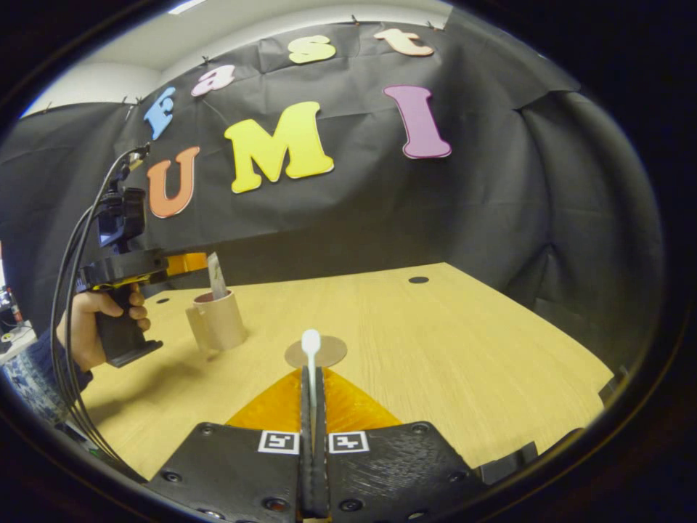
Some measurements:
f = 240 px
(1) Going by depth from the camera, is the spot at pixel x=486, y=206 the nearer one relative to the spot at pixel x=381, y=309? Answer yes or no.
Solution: no
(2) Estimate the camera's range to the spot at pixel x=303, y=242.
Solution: ~708 mm
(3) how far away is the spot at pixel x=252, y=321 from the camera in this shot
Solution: ~431 mm
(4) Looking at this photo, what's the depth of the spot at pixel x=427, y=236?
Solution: ~671 mm
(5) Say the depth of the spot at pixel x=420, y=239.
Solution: ~676 mm
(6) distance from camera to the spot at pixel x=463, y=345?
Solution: ~266 mm
